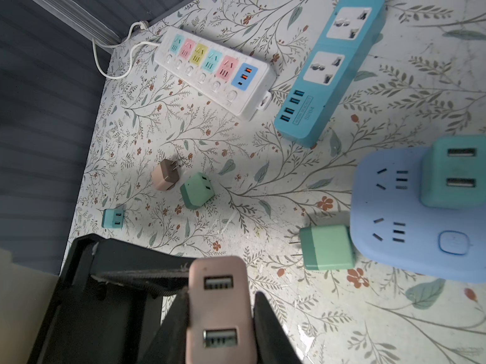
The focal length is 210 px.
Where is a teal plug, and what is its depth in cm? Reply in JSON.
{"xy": [457, 159], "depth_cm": 13.2}
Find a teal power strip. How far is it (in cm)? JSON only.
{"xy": [355, 23], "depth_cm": 22.8}
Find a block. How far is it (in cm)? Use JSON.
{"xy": [326, 245], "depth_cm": 21.1}
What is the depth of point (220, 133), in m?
0.356
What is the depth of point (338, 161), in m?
0.242
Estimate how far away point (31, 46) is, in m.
0.574
